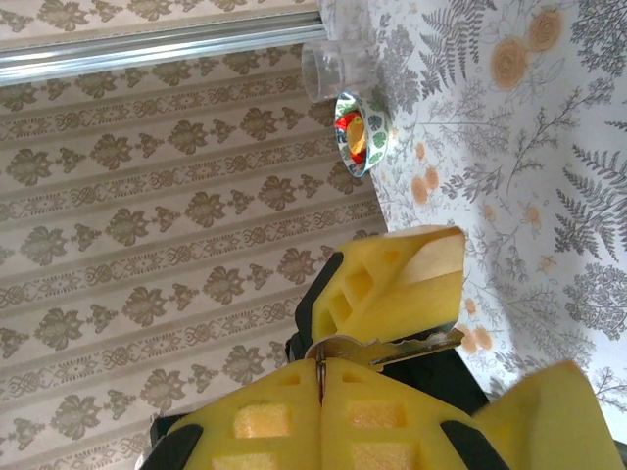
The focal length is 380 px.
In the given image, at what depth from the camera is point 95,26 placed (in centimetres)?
64.9

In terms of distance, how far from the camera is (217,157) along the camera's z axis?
71.2 centimetres

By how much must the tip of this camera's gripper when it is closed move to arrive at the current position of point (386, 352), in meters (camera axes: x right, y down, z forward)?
(0.025, 0.008, 0.049)

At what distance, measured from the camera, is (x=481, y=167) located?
383mm

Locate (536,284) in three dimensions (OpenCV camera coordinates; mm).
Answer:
(202, 46, 349)

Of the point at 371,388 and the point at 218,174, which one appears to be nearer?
the point at 371,388

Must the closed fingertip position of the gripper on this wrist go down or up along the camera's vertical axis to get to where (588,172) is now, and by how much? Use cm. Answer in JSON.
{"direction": "up", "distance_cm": 8.0}

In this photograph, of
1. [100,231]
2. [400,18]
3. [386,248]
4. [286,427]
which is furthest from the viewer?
[100,231]

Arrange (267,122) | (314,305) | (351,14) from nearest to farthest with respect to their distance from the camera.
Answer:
(314,305) → (351,14) → (267,122)

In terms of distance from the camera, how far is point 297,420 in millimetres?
66

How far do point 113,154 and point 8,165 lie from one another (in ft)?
0.554

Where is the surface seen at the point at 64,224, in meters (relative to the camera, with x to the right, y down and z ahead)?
(-0.431, -0.017, 0.647)

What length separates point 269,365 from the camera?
664 mm

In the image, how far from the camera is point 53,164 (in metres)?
0.660

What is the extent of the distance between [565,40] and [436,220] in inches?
10.12

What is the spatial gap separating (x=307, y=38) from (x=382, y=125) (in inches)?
14.77

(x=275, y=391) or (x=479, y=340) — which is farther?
(x=479, y=340)

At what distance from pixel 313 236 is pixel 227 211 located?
16.3 cm

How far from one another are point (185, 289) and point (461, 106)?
518 mm

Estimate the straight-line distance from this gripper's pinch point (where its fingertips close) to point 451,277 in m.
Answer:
0.054

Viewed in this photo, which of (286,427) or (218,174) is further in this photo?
(218,174)

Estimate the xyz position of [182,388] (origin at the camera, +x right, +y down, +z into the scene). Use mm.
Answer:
(-223, 257, 635)

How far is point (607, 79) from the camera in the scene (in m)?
0.244

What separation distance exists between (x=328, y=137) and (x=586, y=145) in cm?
53.0

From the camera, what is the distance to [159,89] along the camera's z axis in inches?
28.12

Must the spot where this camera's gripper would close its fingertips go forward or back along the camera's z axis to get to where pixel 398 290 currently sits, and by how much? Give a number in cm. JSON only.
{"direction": "forward", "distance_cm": 2.2}

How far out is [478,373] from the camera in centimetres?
48.5
